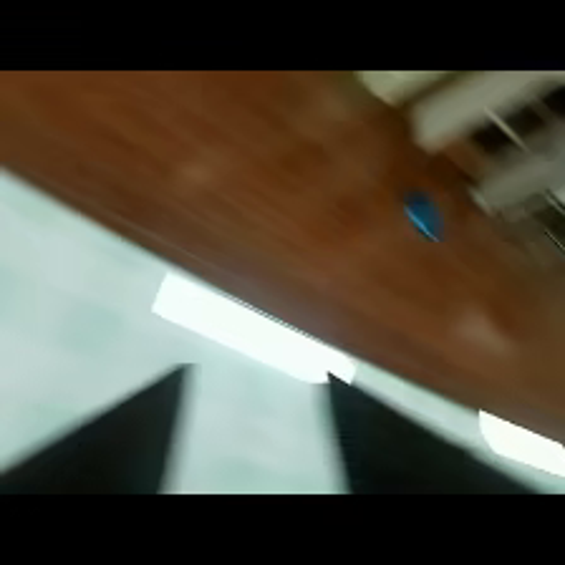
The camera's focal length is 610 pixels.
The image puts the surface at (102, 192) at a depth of 44.8 cm.
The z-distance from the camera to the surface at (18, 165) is 41.3 cm.
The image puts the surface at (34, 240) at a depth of 40.4 cm.
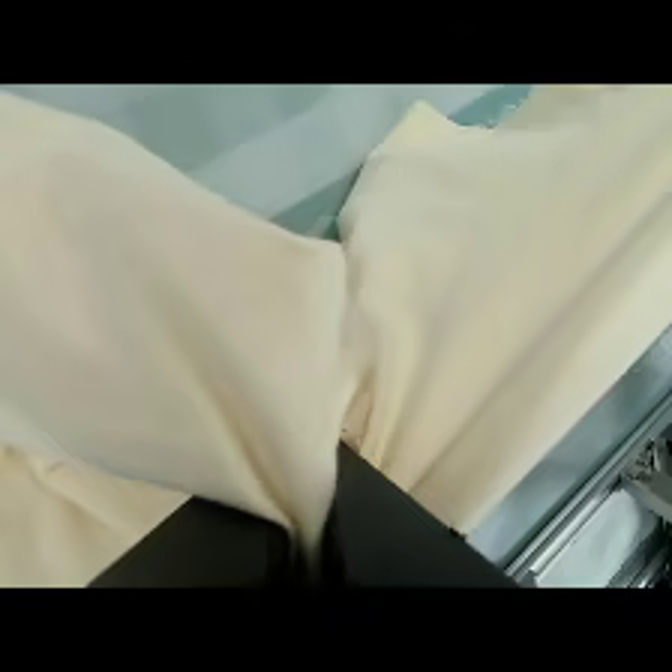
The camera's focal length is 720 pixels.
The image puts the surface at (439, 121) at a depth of 44.2 cm.
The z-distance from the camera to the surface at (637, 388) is 59.3 cm.
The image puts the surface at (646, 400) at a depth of 60.3 cm.
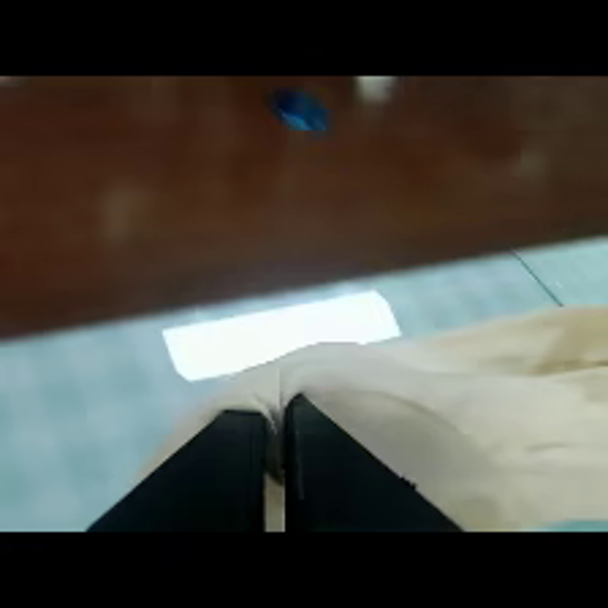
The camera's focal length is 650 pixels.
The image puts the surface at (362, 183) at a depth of 109.5 cm.
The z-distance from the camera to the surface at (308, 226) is 98.0 cm.
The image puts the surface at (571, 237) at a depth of 116.9 cm.
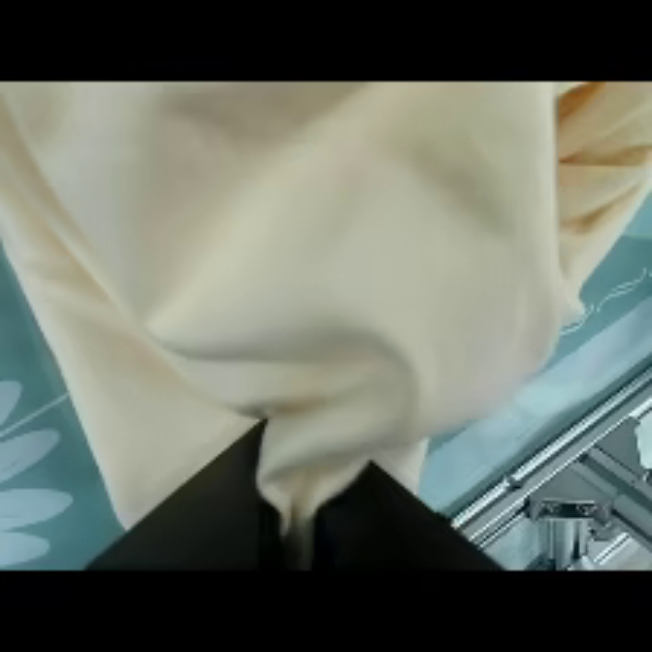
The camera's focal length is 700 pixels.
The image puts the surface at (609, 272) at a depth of 31.5 cm.
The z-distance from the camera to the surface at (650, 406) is 39.9 cm.
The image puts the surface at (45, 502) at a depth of 21.2 cm.
